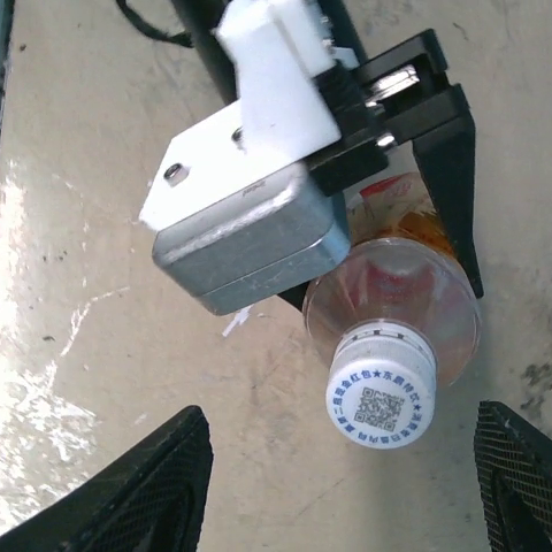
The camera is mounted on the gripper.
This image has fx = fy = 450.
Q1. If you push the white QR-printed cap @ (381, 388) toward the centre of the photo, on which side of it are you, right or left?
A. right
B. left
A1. A

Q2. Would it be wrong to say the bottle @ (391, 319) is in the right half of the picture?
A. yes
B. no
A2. B

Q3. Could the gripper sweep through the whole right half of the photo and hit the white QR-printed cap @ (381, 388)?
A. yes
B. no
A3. A

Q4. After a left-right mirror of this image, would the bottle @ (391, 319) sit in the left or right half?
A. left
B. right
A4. A

